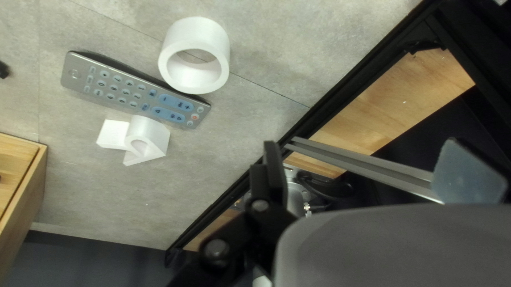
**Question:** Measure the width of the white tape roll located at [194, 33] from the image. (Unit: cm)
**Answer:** 6.2

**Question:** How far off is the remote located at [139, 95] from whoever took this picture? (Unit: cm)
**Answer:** 31.5

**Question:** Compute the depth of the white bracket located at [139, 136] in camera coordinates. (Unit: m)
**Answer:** 0.345

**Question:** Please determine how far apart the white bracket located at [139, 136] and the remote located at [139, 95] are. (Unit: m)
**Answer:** 0.055

